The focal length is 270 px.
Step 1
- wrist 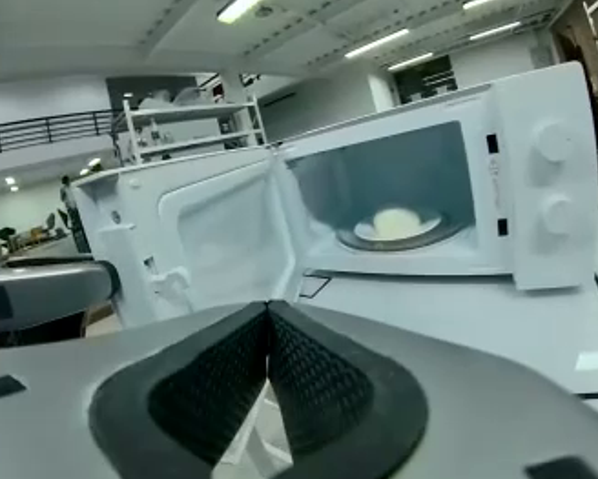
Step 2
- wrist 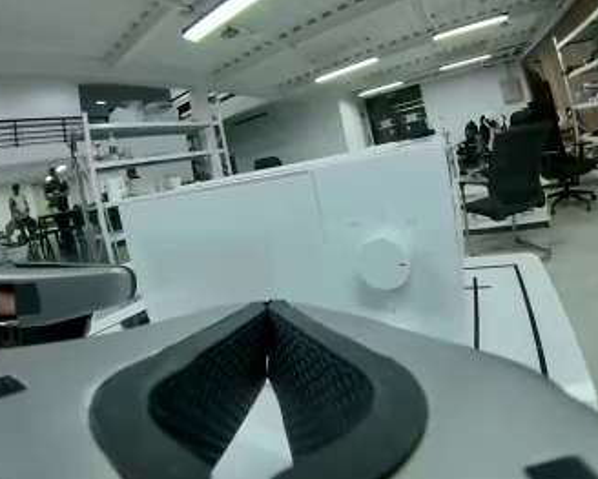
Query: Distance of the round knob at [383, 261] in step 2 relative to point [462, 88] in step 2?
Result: 5.28m
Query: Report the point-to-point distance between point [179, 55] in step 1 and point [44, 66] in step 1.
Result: 1.86m
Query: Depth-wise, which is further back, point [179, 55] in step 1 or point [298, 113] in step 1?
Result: point [298, 113] in step 1
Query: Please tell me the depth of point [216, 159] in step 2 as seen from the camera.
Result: 4.00m
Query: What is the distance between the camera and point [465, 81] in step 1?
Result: 4.07m
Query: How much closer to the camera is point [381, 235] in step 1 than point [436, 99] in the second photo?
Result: 3.68m
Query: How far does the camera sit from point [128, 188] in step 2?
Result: 2.80m
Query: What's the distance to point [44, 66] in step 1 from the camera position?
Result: 1.90m
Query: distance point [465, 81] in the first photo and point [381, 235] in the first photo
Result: 5.37m
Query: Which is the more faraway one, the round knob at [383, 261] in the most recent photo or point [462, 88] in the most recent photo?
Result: point [462, 88] in the most recent photo
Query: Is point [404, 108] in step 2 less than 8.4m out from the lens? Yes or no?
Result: yes
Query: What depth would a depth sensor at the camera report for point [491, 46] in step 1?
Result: 3.58m
